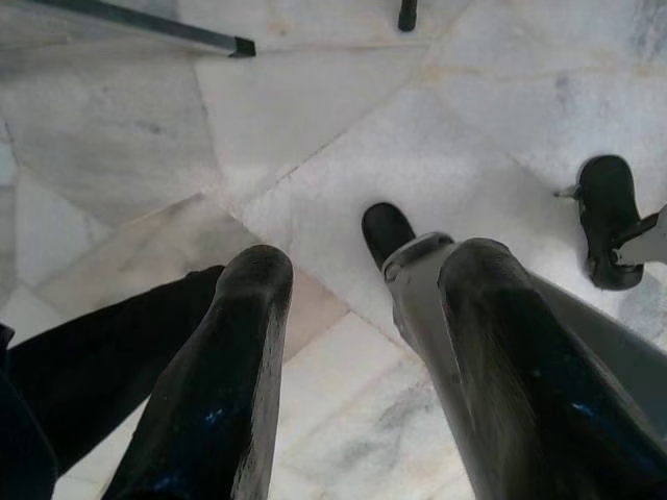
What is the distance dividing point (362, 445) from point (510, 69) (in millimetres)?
592

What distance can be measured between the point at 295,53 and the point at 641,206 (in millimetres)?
522

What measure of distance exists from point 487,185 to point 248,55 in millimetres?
373

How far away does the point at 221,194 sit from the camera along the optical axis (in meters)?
0.601

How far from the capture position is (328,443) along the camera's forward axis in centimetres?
65.6

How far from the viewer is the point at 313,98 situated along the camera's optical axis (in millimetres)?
572

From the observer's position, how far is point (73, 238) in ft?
2.051

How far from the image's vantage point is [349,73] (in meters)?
0.564

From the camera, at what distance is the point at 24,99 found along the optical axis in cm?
59.1

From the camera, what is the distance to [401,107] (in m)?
0.569

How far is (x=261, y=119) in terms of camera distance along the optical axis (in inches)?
22.85

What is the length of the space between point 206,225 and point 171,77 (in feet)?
0.694

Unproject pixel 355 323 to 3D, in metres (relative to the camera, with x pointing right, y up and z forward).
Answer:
(0.032, -0.103, 0.620)

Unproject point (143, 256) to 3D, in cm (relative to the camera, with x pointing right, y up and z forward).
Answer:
(-28.7, -0.4, 62.1)

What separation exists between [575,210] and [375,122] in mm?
306

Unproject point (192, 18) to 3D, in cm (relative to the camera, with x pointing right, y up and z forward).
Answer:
(-19.5, 32.3, 56.2)

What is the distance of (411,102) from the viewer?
567mm

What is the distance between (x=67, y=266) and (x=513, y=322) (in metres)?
0.714
